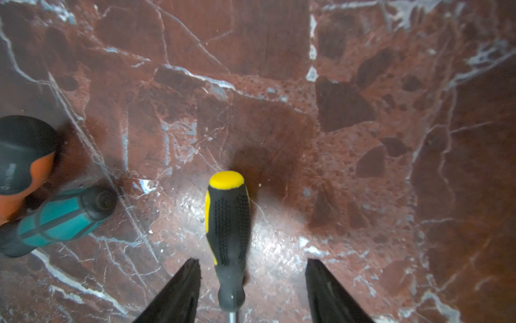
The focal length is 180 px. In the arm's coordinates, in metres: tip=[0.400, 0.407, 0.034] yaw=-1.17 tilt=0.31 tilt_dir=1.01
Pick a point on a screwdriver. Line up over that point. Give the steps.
Screwdriver: pixel (227, 224)
Where the gripper would land: (260, 239)
Gap right in the picture ≈ -0.013 m
Gap up in the picture ≈ 0.023 m
Picture right, in the arm's axes = (cos(yaw), sin(yaw)) = (cos(-1.17), sin(-1.17)) = (0.390, -0.921)
Picture up, in the arm's axes = (-sin(yaw), cos(yaw)) = (0.921, 0.390)
Move = gap right × picture right + gap up × picture up = -0.013 × (0.390, -0.921) + 0.023 × (0.921, 0.390) = (0.016, 0.021) m
Target = tip + move = (0.400, 0.407) + (0.016, 0.021) = (0.416, 0.428) m
Length of the move = √(0.016² + 0.021²) = 0.026 m
Lined up to begin with (within 0.02 m)? 0.026 ≥ 0.02, so no
